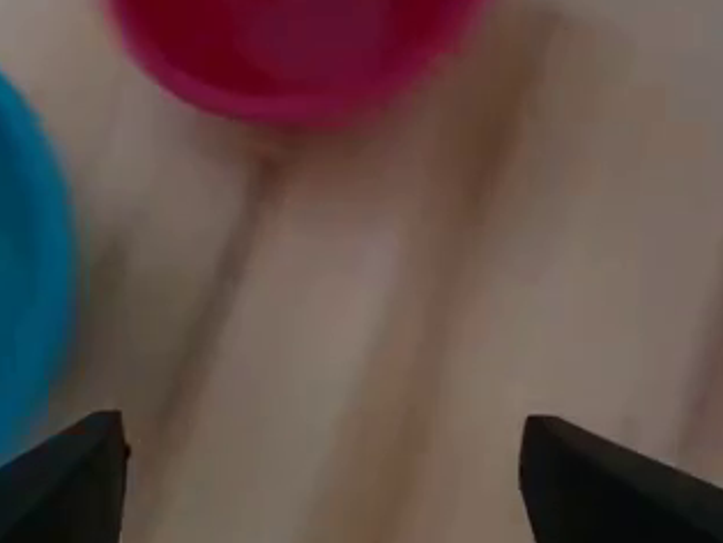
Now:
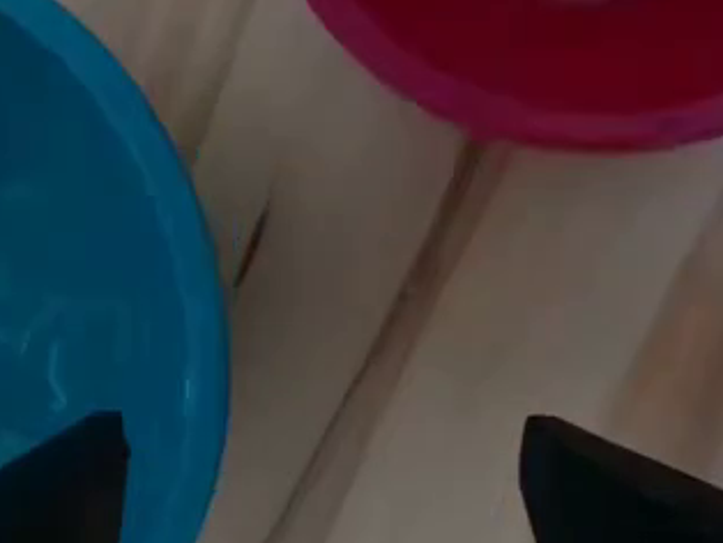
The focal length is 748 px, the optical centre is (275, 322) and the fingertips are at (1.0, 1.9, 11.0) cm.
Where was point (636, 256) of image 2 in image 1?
[370, 253]
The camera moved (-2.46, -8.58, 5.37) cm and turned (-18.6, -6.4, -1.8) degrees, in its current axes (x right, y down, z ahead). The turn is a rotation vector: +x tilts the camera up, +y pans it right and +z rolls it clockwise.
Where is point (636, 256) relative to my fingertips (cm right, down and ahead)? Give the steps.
In image 1: (370, 253)
Lens distortion: small
With the camera's turn undone = (370, 253) rotated by (18.6, 6.4, 1.8) degrees = (476, -9)
Disparity in y = -9 − 256 = -265 px
Pixels from centre = -9 − 322 = -331 px
Depth = (focal length × move down − pixels from centre × move ahead) ÷ disparity = (748 × (-8.58) − (-331) × 5.37) ÷ (-265) = (-6417.84 − (-1777.47)) ÷ (-265) = -4640.37 ÷ (-265) = 17.5 cm
Right of the camera = (x − centre x) × depth ÷ focal length = (636 − 275) × 17.5 ÷ 748 = 8.4 cm
Down from the camera = (y − centre y) × depth ÷ focal length = (256 − 322) × 17.5 ÷ 748 = -1.5 cm
Offset = (right, down, depth) − fingertips = (8.4, -1.5, 17.5) − (1.0, 1.9, 11.0) = (7.4, -3.4, 6.5) cm
If I closed now, would that point be between the fingertips? no
